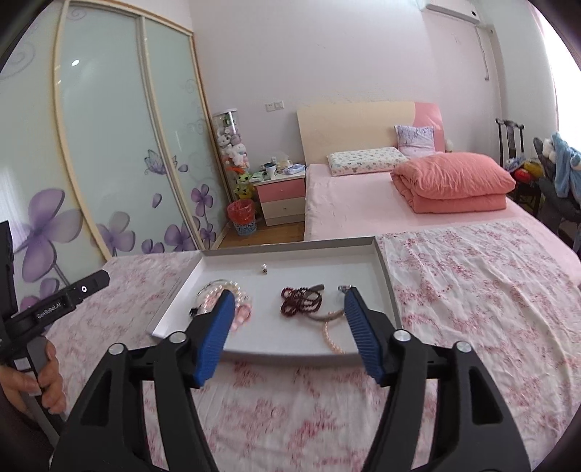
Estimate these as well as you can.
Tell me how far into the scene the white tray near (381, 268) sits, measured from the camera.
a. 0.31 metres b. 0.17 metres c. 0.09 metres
a
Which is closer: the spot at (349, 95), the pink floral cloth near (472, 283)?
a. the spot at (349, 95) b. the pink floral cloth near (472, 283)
b
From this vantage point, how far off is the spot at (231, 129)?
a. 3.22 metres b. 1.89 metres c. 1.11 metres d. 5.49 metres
b
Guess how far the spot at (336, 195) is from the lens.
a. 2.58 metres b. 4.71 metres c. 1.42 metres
c
